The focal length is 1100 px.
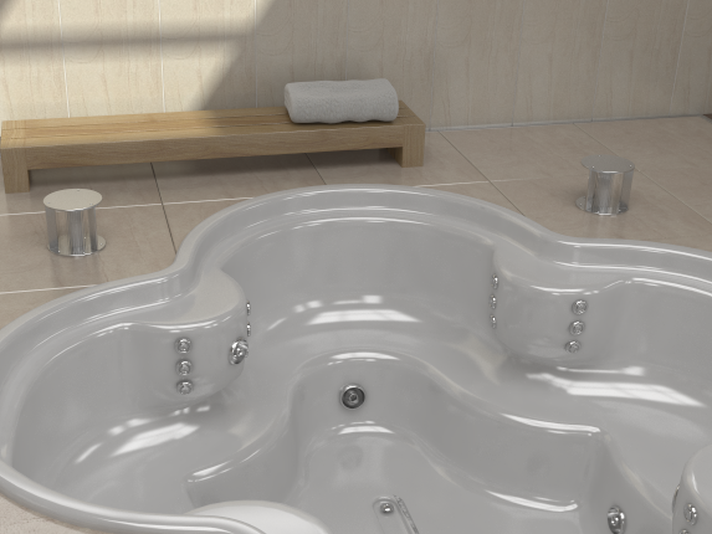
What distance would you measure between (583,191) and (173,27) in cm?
137

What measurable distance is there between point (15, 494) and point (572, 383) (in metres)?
1.64

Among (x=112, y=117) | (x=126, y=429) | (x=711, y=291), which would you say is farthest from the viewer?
(x=112, y=117)

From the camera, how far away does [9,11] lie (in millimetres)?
3321

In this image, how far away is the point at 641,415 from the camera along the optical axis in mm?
2954

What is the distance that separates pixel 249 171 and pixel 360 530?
119 cm

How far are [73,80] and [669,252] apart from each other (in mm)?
1869

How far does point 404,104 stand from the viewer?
3628mm

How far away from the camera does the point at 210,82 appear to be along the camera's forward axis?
11.7 feet

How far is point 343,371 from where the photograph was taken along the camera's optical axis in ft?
10.6

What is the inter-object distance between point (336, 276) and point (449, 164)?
546 millimetres

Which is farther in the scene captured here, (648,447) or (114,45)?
(114,45)

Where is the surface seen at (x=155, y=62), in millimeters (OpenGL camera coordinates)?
(-635, 648, -3499)

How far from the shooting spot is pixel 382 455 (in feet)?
10.4

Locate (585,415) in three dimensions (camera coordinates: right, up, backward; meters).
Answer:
(0.61, -0.40, -2.95)

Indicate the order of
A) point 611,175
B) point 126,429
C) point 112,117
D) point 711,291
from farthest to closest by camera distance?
point 112,117 → point 611,175 → point 711,291 → point 126,429

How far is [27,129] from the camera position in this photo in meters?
3.30

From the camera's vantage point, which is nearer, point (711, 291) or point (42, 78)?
point (711, 291)

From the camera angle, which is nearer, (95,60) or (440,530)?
(440,530)

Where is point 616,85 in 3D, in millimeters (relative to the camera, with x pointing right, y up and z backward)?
(918, 640, -3954)

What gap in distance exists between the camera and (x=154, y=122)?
339 cm

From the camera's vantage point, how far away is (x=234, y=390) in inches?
116

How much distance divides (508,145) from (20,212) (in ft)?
5.27
